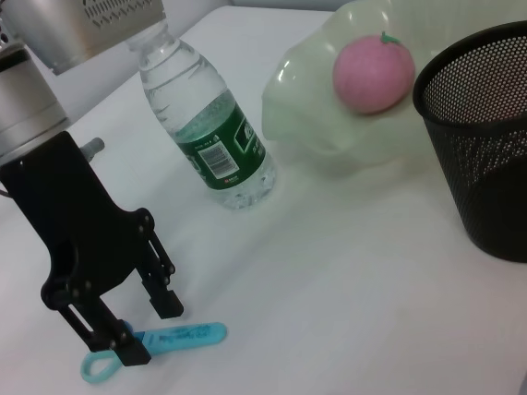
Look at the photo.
Depth-wise, the blue blade cover or the pen holder: which comes first?
The pen holder
teleop here, will the pink peach fit between the pads at 10 centimeters open? (Y/N)
Y
Tell me the distance from the camera to the pink peach.
44.1 centimeters
